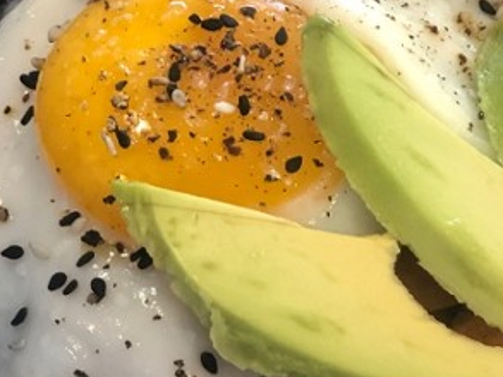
depth of the avocado slice @ <363, 329>
Report lengths in centimeters. -> The camera is 26.9 cm from the avocado slice @ <363, 329>.
Tell me how far into the scene the egg yolk @ <181, 98> sits, measured from the camera. Report lengths in centimeters. -> Its depth is about 29.5 cm.
